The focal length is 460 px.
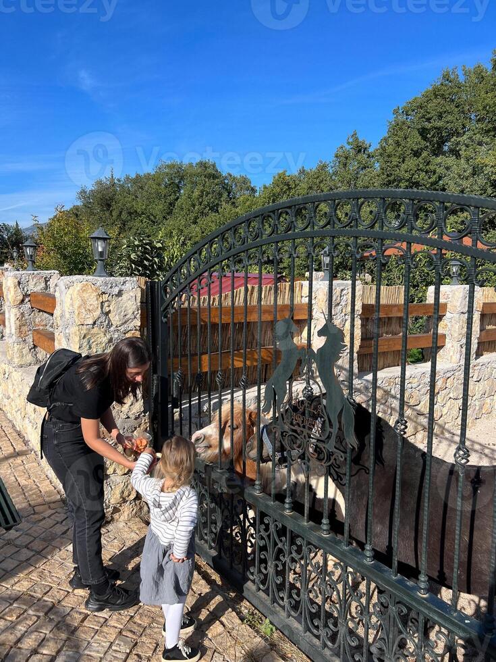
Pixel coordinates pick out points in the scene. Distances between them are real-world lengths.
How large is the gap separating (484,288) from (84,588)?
384 inches

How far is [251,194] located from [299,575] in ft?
122

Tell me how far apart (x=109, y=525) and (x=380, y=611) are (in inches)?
104

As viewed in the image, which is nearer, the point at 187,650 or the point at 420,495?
the point at 187,650

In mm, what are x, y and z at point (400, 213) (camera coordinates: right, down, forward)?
(708, -544, 2123)

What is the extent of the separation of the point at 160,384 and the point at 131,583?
1597 millimetres

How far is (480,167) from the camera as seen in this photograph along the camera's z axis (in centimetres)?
1934

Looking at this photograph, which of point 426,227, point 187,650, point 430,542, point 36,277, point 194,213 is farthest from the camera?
point 194,213

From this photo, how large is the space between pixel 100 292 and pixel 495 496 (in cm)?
324

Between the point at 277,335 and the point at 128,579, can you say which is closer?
the point at 277,335

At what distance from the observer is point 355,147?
27.2 metres

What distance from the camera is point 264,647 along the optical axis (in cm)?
273

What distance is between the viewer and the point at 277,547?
2.87 meters

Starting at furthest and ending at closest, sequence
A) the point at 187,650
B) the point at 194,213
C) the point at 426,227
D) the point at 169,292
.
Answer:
the point at 194,213 > the point at 169,292 > the point at 187,650 > the point at 426,227

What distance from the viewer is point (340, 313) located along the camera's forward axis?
708 cm

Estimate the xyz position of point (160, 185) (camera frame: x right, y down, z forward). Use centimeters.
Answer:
(-764, -1267, 3984)

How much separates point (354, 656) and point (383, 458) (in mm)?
1276

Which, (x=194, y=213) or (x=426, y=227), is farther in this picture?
(x=194, y=213)

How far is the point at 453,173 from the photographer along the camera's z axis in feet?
67.4

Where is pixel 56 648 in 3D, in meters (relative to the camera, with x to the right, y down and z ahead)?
(-1.09, 1.81, 2.61)

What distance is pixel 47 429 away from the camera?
299 centimetres

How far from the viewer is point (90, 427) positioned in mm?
2734

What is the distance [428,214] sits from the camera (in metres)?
1.98
